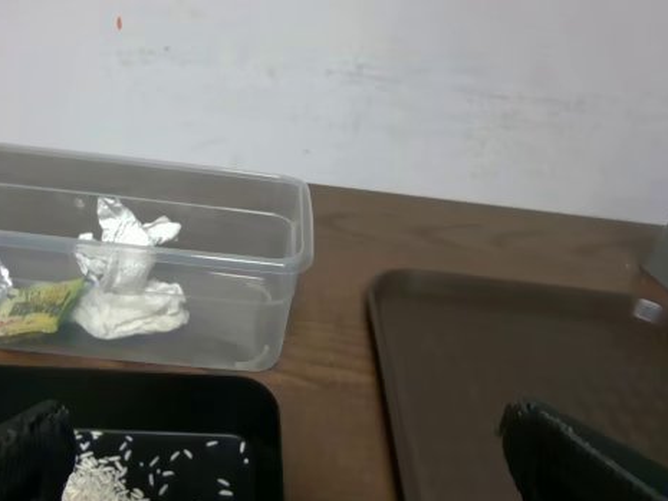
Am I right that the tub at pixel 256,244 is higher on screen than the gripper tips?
Yep.
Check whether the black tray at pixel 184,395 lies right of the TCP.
Nope.
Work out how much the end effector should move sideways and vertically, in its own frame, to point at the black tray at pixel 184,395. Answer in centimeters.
Left by 5.8 centimeters and down by 11.6 centimeters.
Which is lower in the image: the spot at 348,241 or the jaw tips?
The jaw tips.
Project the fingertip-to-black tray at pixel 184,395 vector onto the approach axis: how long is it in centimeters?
13.5 centimeters.
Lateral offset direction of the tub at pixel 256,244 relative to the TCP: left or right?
Left.
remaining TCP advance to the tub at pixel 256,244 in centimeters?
28.9 centimeters.
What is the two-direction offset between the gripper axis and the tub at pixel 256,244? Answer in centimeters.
Left by 2.5 centimeters and down by 9.1 centimeters.
